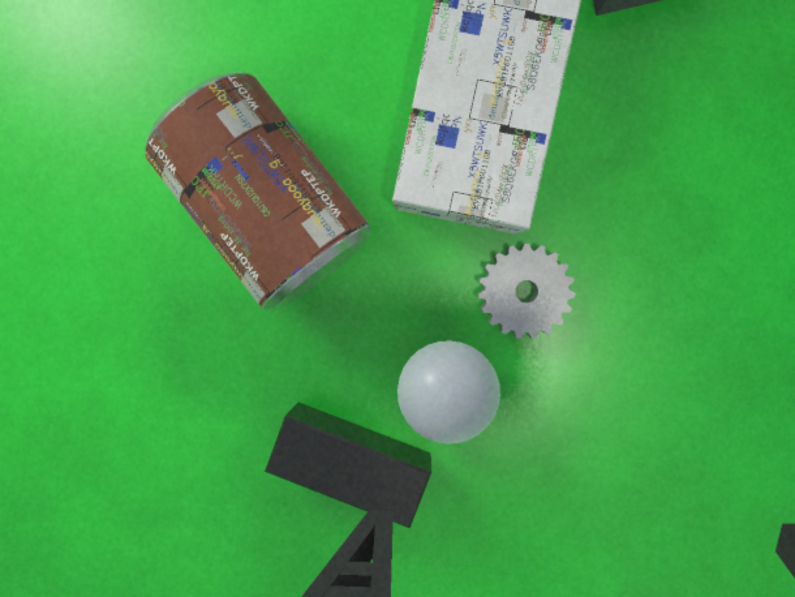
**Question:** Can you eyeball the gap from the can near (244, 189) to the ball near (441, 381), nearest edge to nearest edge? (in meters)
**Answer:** 0.07m

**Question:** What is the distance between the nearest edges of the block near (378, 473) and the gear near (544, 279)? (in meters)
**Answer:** 0.08m

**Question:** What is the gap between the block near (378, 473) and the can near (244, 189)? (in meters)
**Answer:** 0.06m

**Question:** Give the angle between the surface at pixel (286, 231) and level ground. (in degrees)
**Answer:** 5 deg

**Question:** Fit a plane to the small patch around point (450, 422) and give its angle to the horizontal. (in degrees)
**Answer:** 26 deg

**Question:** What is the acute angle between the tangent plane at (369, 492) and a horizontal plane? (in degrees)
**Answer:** 0 deg

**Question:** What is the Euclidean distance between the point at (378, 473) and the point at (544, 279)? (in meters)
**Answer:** 0.14m

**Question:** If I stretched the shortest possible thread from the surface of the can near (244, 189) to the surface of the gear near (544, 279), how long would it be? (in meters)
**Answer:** 0.07m

